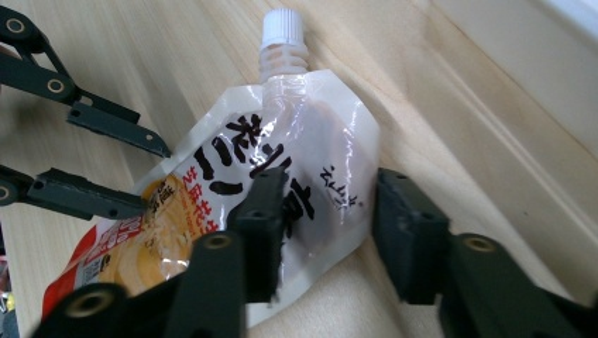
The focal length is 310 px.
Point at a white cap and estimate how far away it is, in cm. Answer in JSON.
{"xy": [282, 24], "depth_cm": 12.0}
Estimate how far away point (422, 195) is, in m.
0.077
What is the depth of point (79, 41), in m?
0.208
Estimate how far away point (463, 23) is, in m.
0.110
